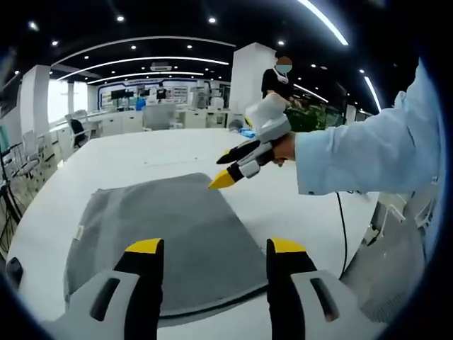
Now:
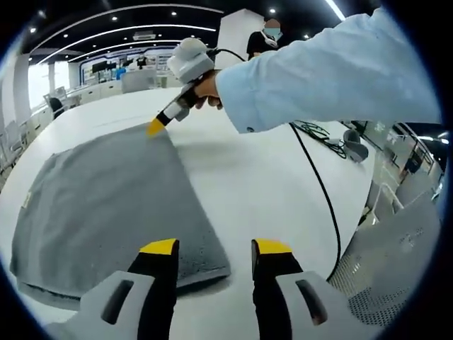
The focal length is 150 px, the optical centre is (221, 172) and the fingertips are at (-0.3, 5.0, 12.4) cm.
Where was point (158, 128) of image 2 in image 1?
[226, 183]
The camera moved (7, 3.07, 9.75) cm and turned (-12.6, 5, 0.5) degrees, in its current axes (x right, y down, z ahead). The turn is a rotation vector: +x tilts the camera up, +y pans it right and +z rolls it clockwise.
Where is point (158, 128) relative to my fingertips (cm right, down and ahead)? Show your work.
In image 1: (226, 183)
Lens distortion: too large to triangulate
Depth ~ 24.3 cm
Right of the camera ~ -11.3 cm
Down from the camera ~ -7.8 cm
Offset = (right, down, depth) - fingertips = (-11.3, -7.8, 24.3) - (-0.3, 5.0, 12.4) = (-11.0, -12.8, 11.9) cm
If I closed now, would that point be between the fingertips? no
